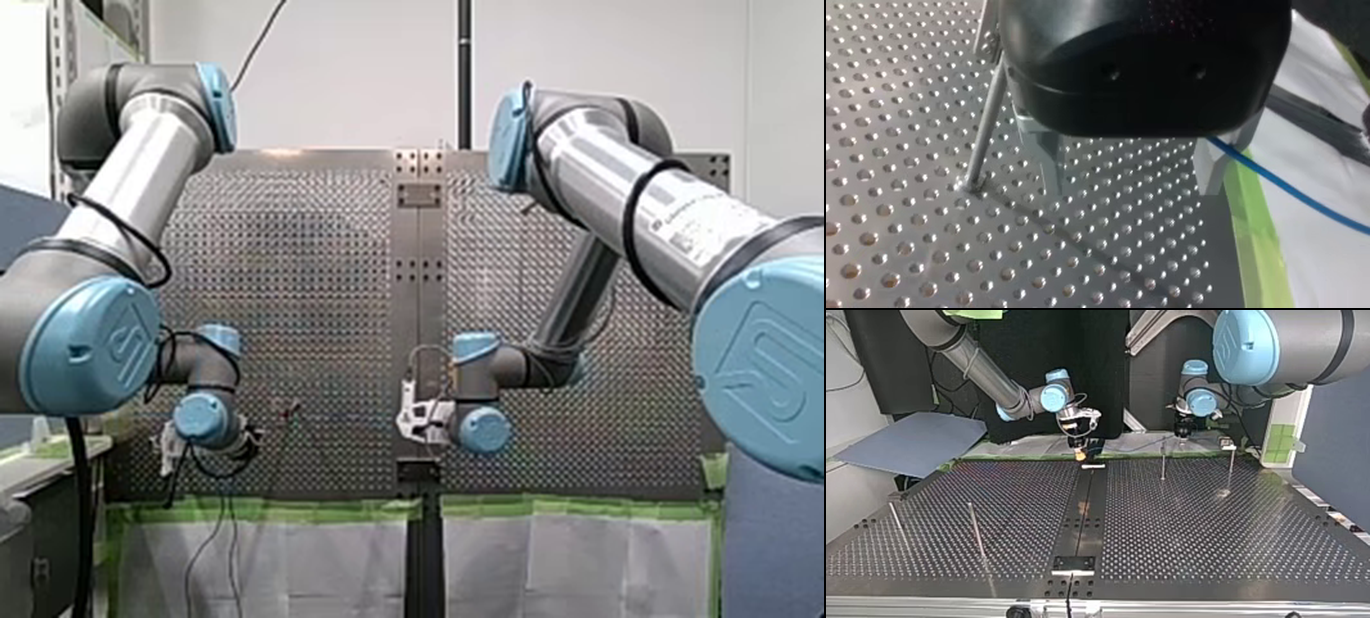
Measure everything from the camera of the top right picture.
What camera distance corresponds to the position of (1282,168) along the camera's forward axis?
453mm

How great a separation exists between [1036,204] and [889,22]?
21.1 cm

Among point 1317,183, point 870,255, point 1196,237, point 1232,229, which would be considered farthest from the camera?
point 1317,183

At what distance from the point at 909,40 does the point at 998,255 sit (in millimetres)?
210

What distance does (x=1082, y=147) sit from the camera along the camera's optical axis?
339mm

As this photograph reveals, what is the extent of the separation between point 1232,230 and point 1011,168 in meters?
0.201

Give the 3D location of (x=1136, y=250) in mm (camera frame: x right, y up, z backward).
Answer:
(26, -64, -293)

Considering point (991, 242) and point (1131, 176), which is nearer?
point (991, 242)

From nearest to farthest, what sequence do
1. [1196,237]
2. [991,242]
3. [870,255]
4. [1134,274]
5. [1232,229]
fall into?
[870,255] → [991,242] → [1134,274] → [1196,237] → [1232,229]

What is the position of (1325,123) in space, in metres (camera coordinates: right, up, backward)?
(0.331, 0.063, -0.580)

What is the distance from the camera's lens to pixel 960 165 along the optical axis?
27.9 cm

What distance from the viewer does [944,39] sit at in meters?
0.352

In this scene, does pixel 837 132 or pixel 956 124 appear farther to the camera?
pixel 956 124

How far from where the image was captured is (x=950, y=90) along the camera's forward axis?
319 millimetres

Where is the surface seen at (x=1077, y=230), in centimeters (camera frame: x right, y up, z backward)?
(-1.8, -4.7, -28.3)

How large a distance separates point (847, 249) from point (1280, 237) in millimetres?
351

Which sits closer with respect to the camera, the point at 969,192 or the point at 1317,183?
the point at 969,192

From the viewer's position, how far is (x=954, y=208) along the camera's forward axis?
0.255 m

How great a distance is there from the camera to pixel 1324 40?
888mm

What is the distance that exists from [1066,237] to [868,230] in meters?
0.121

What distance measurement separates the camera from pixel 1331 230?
1.368ft

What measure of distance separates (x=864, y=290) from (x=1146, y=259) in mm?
179

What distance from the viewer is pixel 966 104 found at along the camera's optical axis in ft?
1.031
